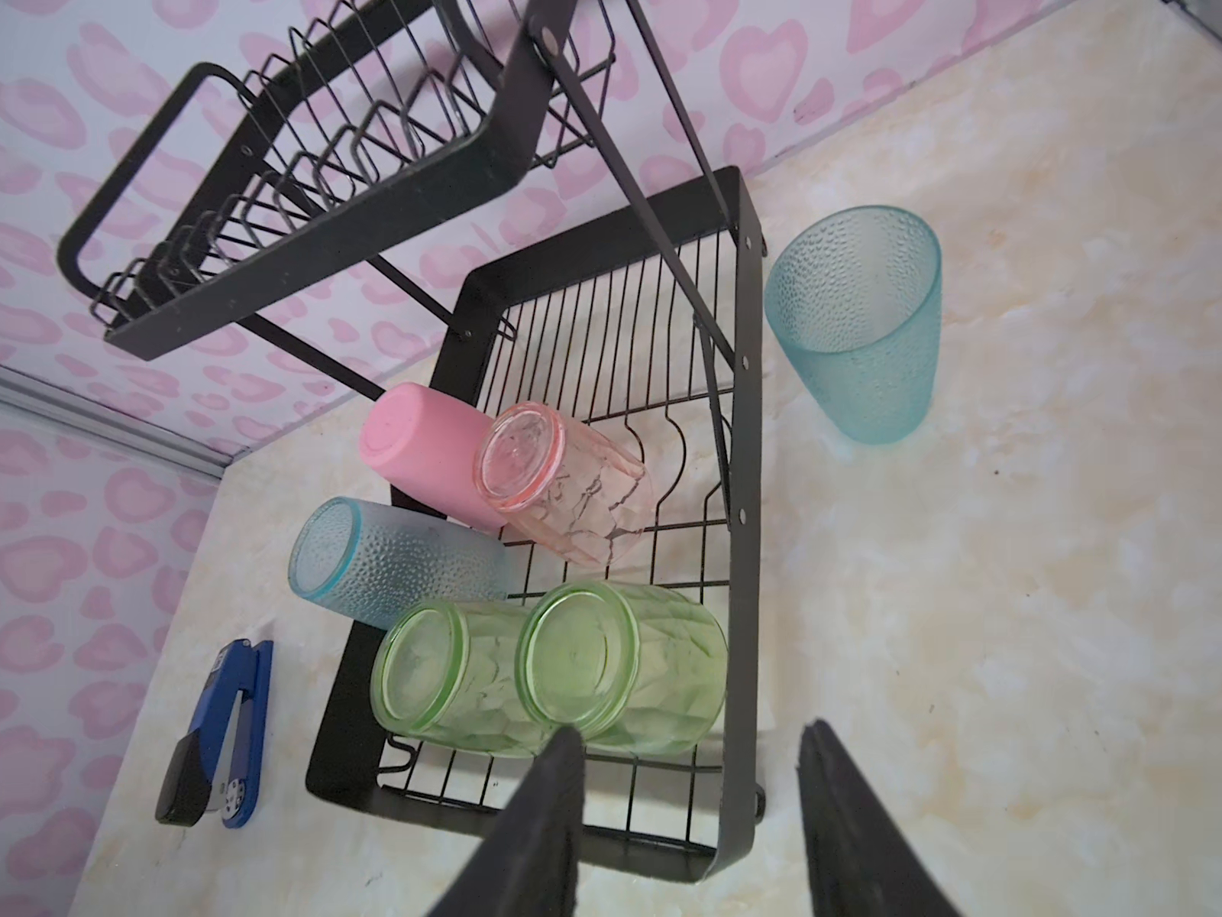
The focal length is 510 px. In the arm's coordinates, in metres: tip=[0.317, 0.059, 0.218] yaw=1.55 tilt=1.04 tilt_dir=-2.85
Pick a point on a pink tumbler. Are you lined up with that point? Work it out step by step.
Pink tumbler: pixel (422, 434)
Going straight down, the gripper lands at: (871, 753)
Gap right in the image ≈ -0.229 m
Gap up in the image ≈ 0.170 m
Image right, in the arm's axes = (cos(yaw), sin(yaw)) = (cos(1.55), sin(1.55)) = (0.021, 1.000)
Image up, in the arm's axes = (-sin(yaw), cos(yaw)) = (-1.000, 0.021)
Move = gap right * image right + gap up * image up = -0.229 * (0.021, 1.000) + 0.170 * (-1.000, 0.021) = (-0.175, -0.225) m
Target = tip + move = (0.317, 0.059) + (-0.175, -0.225) = (0.142, -0.166) m
Distance to move = sqrt((-0.175)^2 + (-0.225)^2) = 0.285 m
Lined up (within 0.02 m)? 0.285 >= 0.02, so no
